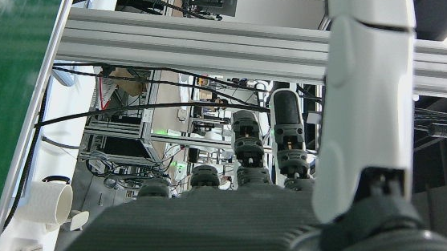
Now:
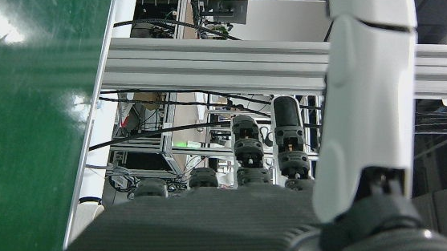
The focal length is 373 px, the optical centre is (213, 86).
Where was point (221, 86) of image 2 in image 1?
[191, 65]
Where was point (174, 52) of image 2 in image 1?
[145, 27]
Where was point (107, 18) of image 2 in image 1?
out of view
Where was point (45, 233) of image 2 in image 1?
out of view
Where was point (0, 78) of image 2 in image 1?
out of view
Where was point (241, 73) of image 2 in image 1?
[212, 53]
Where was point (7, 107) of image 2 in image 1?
out of view
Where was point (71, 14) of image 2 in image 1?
out of view
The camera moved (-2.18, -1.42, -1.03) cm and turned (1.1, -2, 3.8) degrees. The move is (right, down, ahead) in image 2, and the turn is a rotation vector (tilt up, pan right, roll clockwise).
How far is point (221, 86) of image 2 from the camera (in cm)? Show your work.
Match in image 1: (191, 65)
Lens distortion: small
With the camera's turn undone = (191, 65) rotated by (-1.1, 2, -3.8) degrees = (203, 73)
Shift in x = 203 - 221 = -18 px
Pixels from centre = 203 - 213 = -10 px
Depth = (focal length * move right - pixels from centre * move ahead) / shift = (373 * (-2.18) - (-10) * (-1.03)) / (-18) = (-813.14 - 10.3) / (-18) = -823.44 / (-18) = 45.7 cm
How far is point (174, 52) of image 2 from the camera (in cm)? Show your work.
Match in image 1: (145, 27)
Lens distortion: small
With the camera's turn undone = (145, 27) rotated by (-1.1, 2, -3.8) degrees = (155, 39)
Shift in x = 155 - 174 = -19 px
Pixels from centre = 155 - 213 = -58 px
Depth = (focal length * move right - pixels from centre * move ahead) / shift = (373 * (-2.18) - (-58) * (-1.03)) / (-19) = (-813.14 - 59.74) / (-19) = -872.88 / (-19) = 45.9 cm
